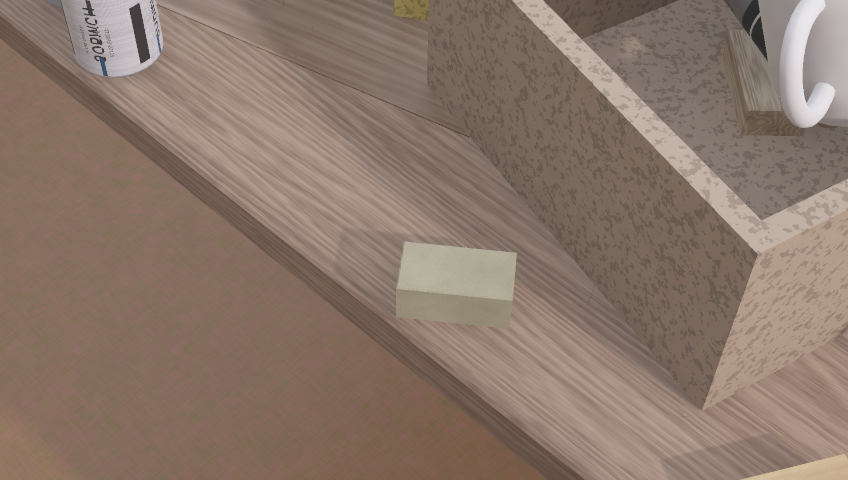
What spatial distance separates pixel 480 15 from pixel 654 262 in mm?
160

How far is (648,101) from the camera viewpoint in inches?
28.72

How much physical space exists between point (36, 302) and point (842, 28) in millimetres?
1044

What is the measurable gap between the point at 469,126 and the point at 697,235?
201 millimetres

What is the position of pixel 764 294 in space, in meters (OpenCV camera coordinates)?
(0.147, 0.024, 0.538)

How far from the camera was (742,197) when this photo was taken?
26.86 inches

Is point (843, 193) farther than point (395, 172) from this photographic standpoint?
No

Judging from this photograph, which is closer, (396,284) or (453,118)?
(396,284)

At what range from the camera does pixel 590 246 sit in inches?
24.91

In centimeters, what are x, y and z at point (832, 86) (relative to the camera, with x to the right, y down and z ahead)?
(19.0, -7.1, 57.8)

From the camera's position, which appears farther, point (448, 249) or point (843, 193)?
point (448, 249)

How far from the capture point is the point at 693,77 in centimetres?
74.3

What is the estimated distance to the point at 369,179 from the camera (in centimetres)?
69.1

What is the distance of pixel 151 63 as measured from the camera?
0.741 metres

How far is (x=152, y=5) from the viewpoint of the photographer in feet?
2.365

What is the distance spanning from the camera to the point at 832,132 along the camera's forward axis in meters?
0.716

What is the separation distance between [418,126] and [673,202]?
0.695 feet

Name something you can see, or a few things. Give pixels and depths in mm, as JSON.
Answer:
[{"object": "mug", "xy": [817, 62], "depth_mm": 571}]
